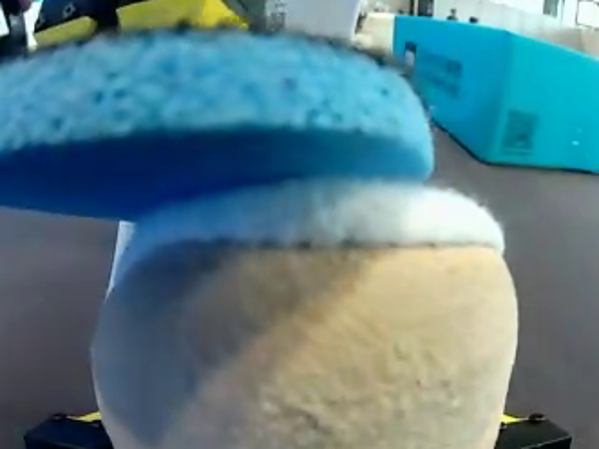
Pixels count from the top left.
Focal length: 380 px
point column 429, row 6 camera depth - 542cm.
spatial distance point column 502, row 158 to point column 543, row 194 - 7cm.
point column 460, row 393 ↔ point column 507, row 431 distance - 4cm.
